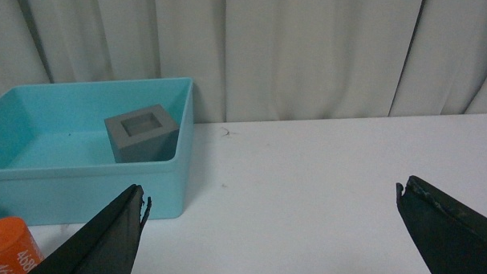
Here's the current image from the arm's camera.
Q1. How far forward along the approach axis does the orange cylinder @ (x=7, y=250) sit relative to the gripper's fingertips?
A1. 11.9 cm

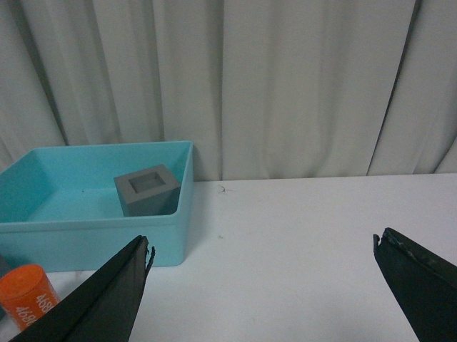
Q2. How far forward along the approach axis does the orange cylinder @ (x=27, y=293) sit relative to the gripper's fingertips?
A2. 11.9 cm

